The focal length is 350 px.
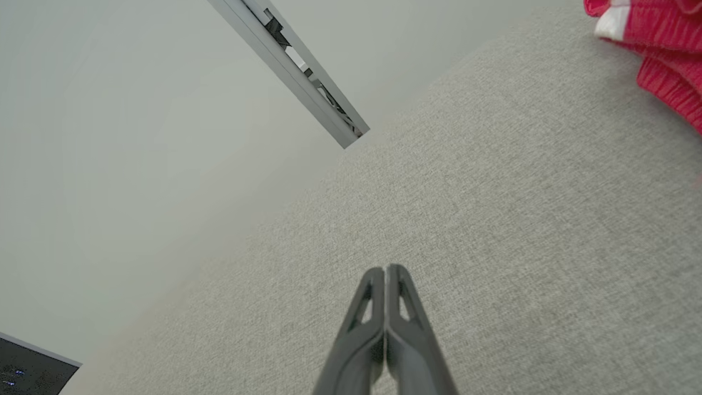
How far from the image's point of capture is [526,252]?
0.150m

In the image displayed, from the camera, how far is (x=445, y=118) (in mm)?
285

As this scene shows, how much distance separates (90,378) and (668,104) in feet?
2.066

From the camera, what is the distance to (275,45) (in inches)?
24.51

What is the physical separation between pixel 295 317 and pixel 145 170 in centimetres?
60.5

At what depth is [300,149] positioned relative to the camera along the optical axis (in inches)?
27.92

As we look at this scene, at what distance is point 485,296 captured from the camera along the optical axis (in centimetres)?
14.9

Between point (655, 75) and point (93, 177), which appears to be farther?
point (93, 177)

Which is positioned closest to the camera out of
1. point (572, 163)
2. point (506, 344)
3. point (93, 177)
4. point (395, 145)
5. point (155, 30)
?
point (506, 344)

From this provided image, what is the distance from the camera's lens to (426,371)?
0.201ft

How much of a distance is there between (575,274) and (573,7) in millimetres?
250

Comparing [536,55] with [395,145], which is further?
[395,145]

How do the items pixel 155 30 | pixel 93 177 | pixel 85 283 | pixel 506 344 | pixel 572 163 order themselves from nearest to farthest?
pixel 506 344 < pixel 572 163 < pixel 155 30 < pixel 93 177 < pixel 85 283

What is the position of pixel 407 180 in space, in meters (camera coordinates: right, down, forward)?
(0.040, -0.012, 0.253)

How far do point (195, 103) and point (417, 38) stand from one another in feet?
1.297

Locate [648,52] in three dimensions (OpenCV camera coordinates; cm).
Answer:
(12.9, -6.4, 14.7)

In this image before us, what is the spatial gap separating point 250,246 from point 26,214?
642 mm

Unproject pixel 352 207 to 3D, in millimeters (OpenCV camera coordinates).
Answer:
(1, 8, 278)

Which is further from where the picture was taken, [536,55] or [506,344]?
[536,55]

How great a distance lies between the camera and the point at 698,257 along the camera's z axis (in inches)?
4.24

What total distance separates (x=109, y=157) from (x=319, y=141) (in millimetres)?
381

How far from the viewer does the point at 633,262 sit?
12.0 centimetres

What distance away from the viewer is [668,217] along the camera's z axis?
0.123 m
